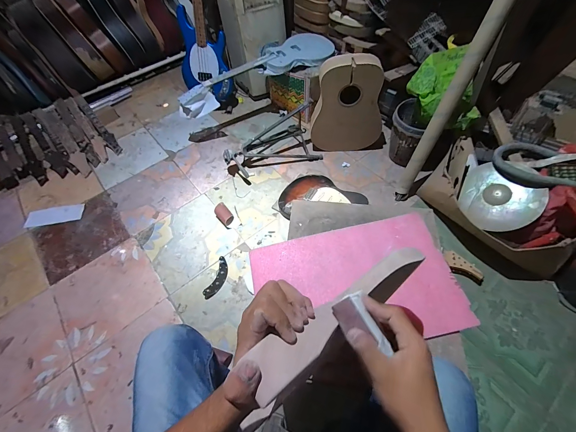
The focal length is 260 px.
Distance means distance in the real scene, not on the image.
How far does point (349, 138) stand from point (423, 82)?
0.44 metres

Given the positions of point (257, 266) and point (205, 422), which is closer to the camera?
point (205, 422)

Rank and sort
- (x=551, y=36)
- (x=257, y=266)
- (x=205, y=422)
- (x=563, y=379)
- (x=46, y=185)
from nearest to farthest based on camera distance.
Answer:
(x=205, y=422) < (x=257, y=266) < (x=563, y=379) < (x=551, y=36) < (x=46, y=185)

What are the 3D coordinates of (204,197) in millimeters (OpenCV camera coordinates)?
(-455, -98, 1414)

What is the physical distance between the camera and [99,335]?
1048mm

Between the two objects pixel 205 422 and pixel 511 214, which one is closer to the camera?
pixel 205 422

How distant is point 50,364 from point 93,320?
19.0cm

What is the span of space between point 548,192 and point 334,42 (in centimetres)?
129.6

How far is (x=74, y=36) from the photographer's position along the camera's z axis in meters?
1.63

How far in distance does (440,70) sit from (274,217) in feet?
3.27

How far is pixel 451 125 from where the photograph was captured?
1.09 m

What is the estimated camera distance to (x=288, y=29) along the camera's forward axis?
1.62 m

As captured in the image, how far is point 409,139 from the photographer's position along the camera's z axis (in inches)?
50.86

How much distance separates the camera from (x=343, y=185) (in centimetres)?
141.7

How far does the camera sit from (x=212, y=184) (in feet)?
4.78

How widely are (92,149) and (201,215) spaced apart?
2.849 feet

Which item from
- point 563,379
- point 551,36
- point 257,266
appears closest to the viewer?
point 257,266

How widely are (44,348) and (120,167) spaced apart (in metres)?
0.95

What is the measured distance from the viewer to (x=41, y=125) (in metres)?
1.65

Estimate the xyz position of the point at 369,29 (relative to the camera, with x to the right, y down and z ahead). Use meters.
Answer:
(0.442, -1.015, 1.414)

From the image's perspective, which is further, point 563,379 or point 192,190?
point 192,190

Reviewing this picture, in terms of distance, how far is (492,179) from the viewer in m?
1.05

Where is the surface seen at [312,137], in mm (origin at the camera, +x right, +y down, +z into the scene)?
(141, -445, 1478)
